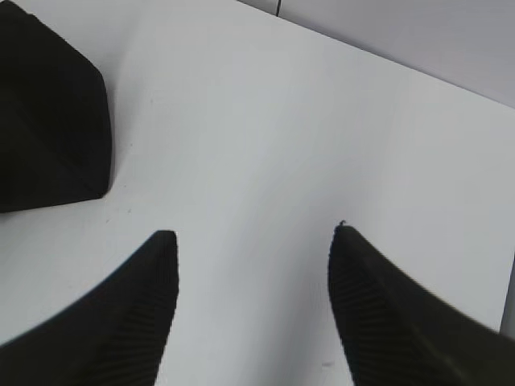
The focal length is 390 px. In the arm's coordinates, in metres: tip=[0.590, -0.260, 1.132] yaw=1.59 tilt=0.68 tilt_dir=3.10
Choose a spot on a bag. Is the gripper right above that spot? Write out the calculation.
Bag: at (47, 120)
Where the gripper would land: (235, 274)
Error right in the image: about -0.167 m
Error up in the image: about 0.132 m
Image right, in the arm's axes = (cos(yaw), sin(yaw)) = (cos(1.59), sin(1.59)) = (-0.019, 1.000)
Image up, in the arm's axes = (-sin(yaw), cos(yaw)) = (-1.000, -0.019)
Move = error right * image right + error up * image up = -0.167 * (-0.019, 1.000) + 0.132 * (-1.000, -0.019) = (-0.129, -0.170) m
Goal = tip + move = (0.590, -0.260) + (-0.129, -0.170) = (0.461, -0.430) m
Distance to move = sqrt((-0.129)^2 + (-0.170)^2) = 0.213 m
Lined up (within 0.02 m)? 0.213 >= 0.02, so no
